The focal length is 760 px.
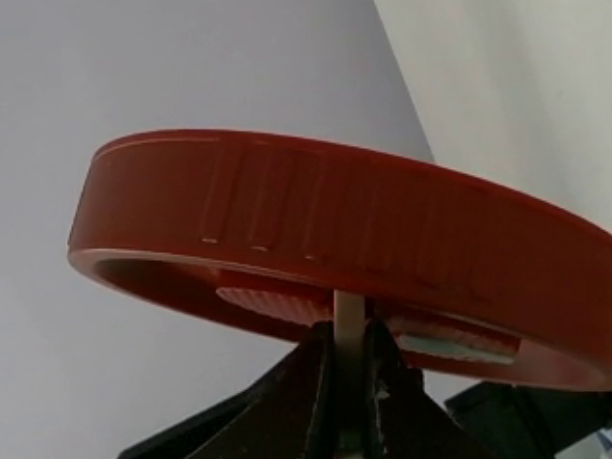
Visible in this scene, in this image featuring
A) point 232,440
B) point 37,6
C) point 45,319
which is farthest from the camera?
point 45,319

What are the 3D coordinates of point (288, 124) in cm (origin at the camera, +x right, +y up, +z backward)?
(-1.7, 11.1, -80.4)

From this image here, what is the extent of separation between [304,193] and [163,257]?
0.026 m

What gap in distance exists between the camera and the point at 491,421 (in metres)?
0.558

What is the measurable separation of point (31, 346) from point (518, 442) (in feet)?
1.681

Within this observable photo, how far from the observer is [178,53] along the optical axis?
76.2cm

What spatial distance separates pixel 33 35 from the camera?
0.733 m

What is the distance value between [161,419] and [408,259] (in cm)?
80.3

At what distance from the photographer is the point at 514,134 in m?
0.550

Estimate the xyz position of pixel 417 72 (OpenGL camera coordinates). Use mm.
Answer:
(105, 146, -696)

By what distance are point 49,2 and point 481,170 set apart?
0.433m

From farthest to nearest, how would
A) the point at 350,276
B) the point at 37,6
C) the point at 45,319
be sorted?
the point at 45,319 → the point at 37,6 → the point at 350,276

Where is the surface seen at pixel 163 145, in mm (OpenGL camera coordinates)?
(-22, 13, -123)

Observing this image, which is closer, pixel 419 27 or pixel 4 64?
pixel 419 27

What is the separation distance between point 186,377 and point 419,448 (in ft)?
2.625

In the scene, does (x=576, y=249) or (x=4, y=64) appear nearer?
(x=576, y=249)

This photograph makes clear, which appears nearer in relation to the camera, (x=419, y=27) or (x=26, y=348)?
(x=419, y=27)

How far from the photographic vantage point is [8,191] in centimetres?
76.7

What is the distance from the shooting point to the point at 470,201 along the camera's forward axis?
11.1 centimetres

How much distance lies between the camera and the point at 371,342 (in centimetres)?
12.3

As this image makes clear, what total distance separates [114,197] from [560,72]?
0.371 meters

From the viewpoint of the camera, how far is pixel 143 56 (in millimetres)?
758

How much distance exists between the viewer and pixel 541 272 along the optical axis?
114mm
